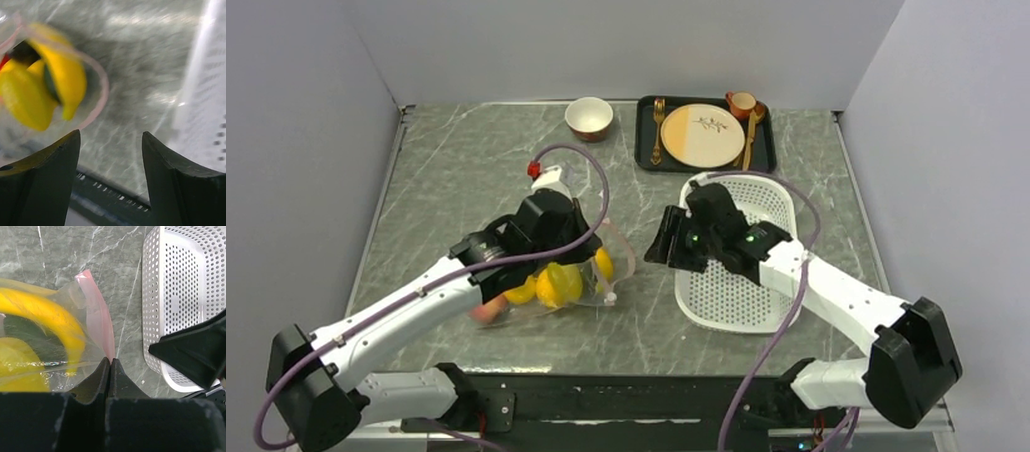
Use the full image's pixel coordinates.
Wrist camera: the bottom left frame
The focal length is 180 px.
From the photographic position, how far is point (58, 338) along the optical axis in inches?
11.75

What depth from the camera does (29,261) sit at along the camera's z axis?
288 mm

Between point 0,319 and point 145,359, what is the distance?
0.270 metres

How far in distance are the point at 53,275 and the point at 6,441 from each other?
0.311 meters

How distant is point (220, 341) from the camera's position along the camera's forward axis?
183mm

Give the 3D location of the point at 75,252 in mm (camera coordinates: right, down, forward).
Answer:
(-64, -149, 320)

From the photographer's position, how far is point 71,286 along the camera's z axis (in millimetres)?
319

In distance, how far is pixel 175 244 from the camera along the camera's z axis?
41.9cm

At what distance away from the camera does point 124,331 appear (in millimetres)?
373

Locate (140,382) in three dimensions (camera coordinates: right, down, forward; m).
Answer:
(0.060, 0.094, 0.397)

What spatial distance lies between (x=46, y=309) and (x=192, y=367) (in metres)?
0.220

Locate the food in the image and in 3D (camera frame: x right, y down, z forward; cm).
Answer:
(31, 308), at (-12.1, -4.6, 27.9)

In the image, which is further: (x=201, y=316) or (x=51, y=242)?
(x=201, y=316)

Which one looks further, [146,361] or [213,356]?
[146,361]

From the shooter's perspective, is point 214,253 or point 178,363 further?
point 214,253

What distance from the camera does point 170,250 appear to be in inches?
16.21

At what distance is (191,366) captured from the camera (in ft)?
0.656

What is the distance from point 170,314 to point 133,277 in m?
0.121
